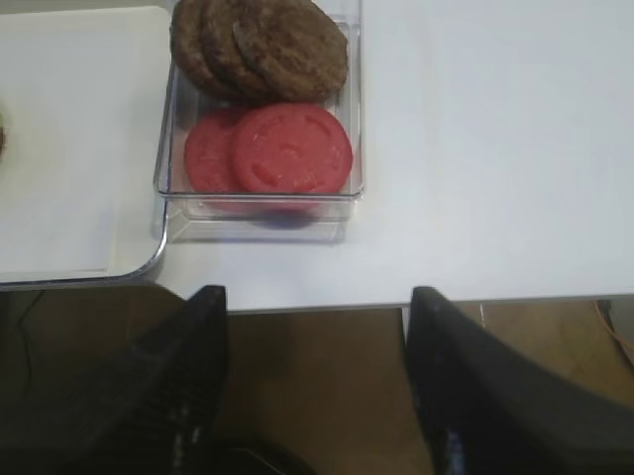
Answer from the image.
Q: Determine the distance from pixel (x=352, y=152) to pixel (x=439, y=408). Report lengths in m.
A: 0.262
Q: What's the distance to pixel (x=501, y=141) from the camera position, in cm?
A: 37.0
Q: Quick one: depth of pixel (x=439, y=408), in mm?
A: 96
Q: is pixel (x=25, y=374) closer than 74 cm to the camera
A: no
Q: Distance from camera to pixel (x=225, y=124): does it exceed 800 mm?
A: no
